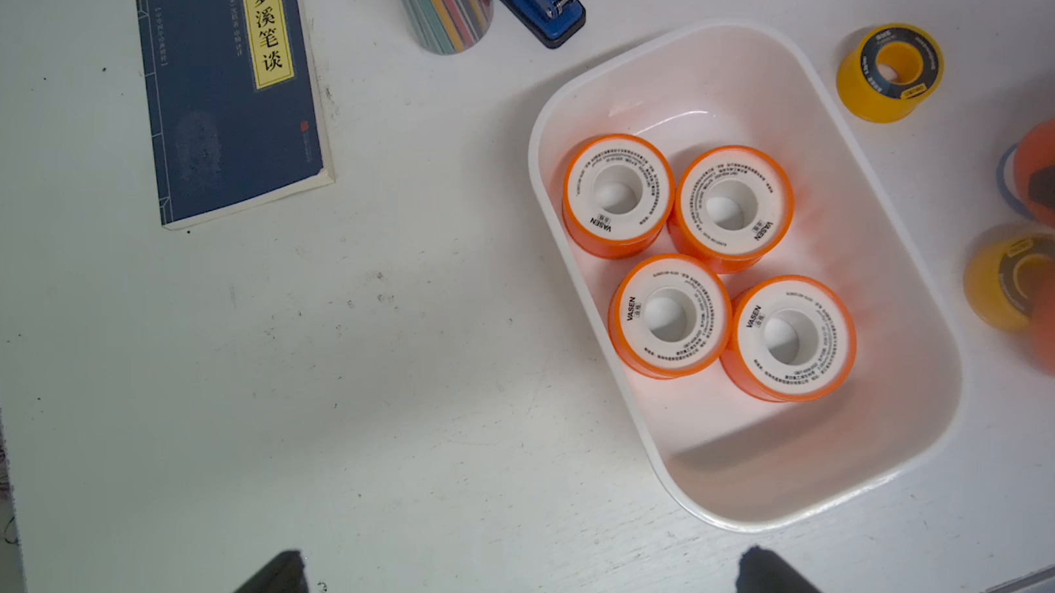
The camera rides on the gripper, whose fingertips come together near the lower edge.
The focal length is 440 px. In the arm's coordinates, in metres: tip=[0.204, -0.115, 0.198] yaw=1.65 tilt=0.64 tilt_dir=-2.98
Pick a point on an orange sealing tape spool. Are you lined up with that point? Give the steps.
Orange sealing tape spool: at (619, 178)
Going straight down, the gripper lands at: (554, 461)
Offset right in the picture: about 0.044 m
Offset up in the picture: about 0.170 m
Picture right, in the arm's axes = (cos(yaw), sin(yaw)) = (cos(1.65), sin(1.65)) = (-0.079, 0.997)
Picture up, in the arm's axes = (-sin(yaw), cos(yaw)) = (-0.997, -0.079)
Move = offset right * picture right + offset up * picture up = 0.044 * (-0.079, 0.997) + 0.170 * (-0.997, -0.079) = (-0.173, 0.030) m
Target = tip + move = (0.204, -0.115) + (-0.173, 0.030) = (0.031, -0.085) m
Length of the move = sqrt((-0.173)^2 + 0.030^2) = 0.176 m
Lined up (within 0.02 m)? 0.176 >= 0.02, so no
